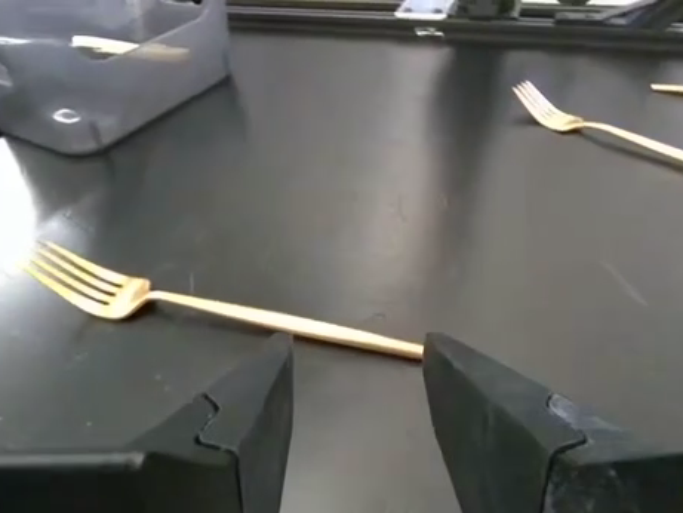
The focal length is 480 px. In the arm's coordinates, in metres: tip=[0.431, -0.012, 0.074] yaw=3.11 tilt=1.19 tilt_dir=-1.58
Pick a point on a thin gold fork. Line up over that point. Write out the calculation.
Thin gold fork: at (215, 303)
Where the gripper would land: (356, 499)
Gap right in the picture ≈ -0.062 m
Gap up in the picture ≈ 0.090 m
Picture right, in the arm's axes = (cos(yaw), sin(yaw)) = (cos(3.11), sin(3.11)) = (-1.000, 0.032)
Picture up, in the arm's axes = (-sin(yaw), cos(yaw)) = (-0.032, -1.000)
Move = gap right × picture right + gap up × picture up = -0.062 × (-1.000, 0.032) + 0.090 × (-0.032, -1.000) = (0.059, -0.092) m
Goal = tip + move = (0.431, -0.012) + (0.059, -0.092) = (0.490, -0.104) m
Distance to move = √(0.059² + (-0.092)²) = 0.109 m
Lined up before the move (within 0.02 m)? 0.109 ≥ 0.02, so no
